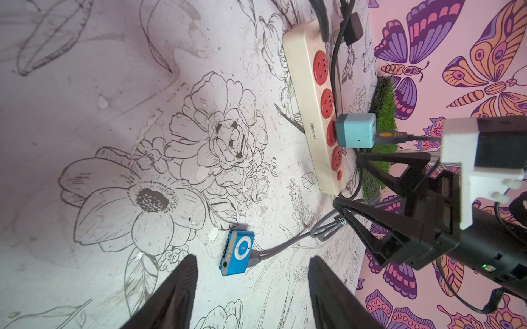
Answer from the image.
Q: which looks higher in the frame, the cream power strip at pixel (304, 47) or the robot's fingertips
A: The cream power strip at pixel (304, 47).
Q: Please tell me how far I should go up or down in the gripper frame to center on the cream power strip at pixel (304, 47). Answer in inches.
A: Up: 4.0 inches.
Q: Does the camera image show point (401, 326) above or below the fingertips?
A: Below.
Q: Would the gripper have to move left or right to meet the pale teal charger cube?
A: Right.
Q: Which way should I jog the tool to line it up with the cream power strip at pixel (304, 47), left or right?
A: Right.
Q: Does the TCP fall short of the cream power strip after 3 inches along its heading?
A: Yes.
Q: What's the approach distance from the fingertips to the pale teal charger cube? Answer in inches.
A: ~6.8 inches.
